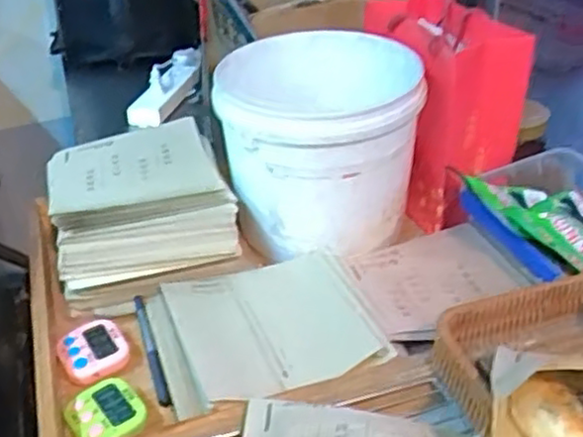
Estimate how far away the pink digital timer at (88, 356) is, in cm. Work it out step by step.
Endpoints: (63, 368), (125, 337)
Actual size ≈ 6.4 cm
Size in pixels = √((125 − 63)² + (368 − 337)²) = 69 px
Focal length ≈ 700 px
Depth = focal length × actual size ÷ size in pixels = 700 × 6.4 ÷ 69 = 64.9 cm
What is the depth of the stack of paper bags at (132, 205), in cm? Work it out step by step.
Endpoints: (57, 241), (236, 200)
Actual size ≈ 20.0 cm
Size in pixels = √((236 − 57)² + (241 − 200)²) = 184 px
Depth = focal length × actual size ÷ size in pixels = 700 × 20.0 ÷ 184 = 76.1 cm
